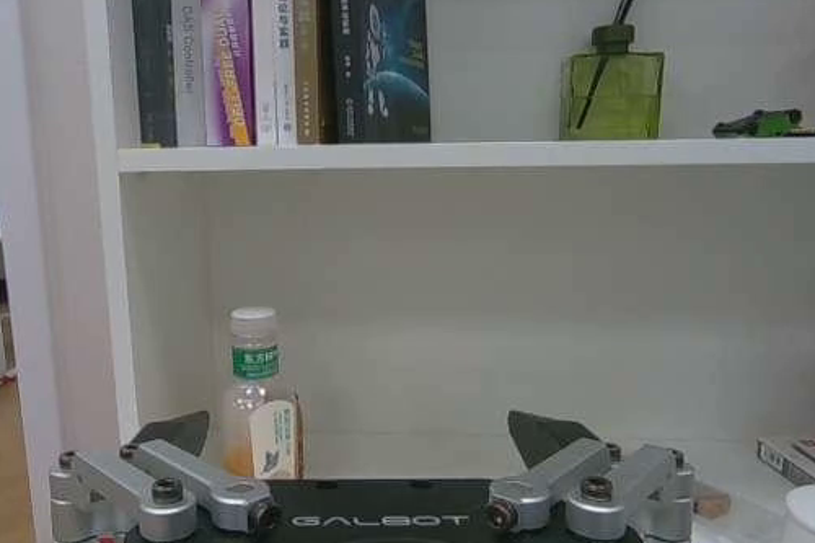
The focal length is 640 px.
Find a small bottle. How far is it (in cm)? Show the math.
Pixel: (612, 83)
Edge pixels: (565, 80), (663, 85)
Size in the image = √((663 − 565)² + (85 − 80)²) = 98 px
Actual size ≈ 9.6 cm
Depth = focal length × actual size ÷ size in the image = 640 × 9.6 ÷ 98 = 62.7 cm
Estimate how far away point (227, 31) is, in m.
0.54
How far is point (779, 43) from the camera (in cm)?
66.0
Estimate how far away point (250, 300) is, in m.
0.66
